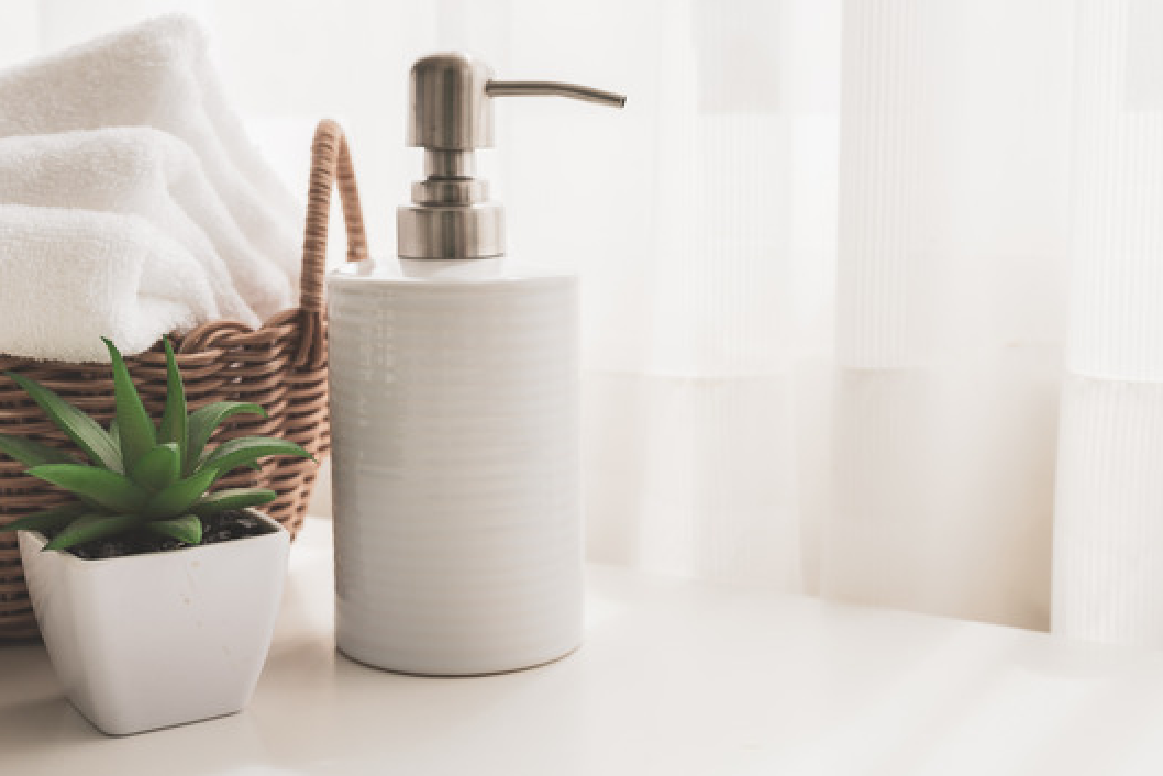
Q1. Could you estimate how far the basket handle at (x=315, y=231) is from the camera?
A1. 0.695 meters

Q2. Are the camera and the spot at (x=799, y=242) separated by more than 1.1 meters? Yes or no?
A2. no

Q3. how far away is the white ceramic pot at (x=159, y=627) from the camera in this shot
A3. 0.599 meters

Q4. What's the distance to the soap dispenser at (x=456, y=414) from the camera position?
A4. 0.633 meters

Q5. dist the basket handle at (x=315, y=231) to the white ceramic pot at (x=159, y=627)?
A5. 0.151 meters

Q6. Camera distance of the green succulent plant at (x=137, y=462)?
A6. 0.606 meters

Q7. How far does the pump nozzle at (x=453, y=154) lie from the point of view of this shot?
A7. 0.641 meters

Q8. What distance is the spot at (x=399, y=447) from the camera at?
A8. 0.638 meters

